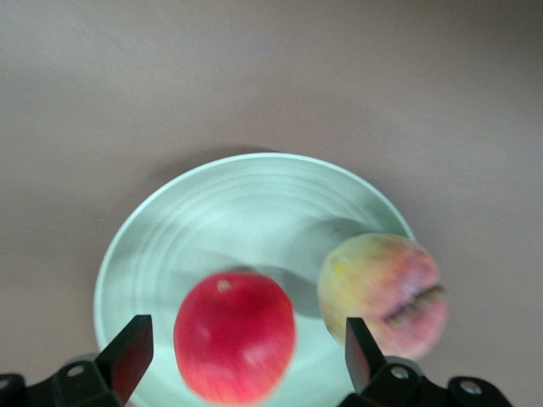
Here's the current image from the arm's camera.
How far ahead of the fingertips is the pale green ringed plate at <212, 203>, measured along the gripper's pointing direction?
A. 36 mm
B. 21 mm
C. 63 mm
C
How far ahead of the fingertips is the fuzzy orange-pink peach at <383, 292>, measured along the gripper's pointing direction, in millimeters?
20 mm
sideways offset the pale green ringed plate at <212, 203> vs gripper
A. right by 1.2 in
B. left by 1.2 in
B
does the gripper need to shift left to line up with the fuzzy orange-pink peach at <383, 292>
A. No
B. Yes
A
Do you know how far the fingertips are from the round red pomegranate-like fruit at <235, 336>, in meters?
0.011 m
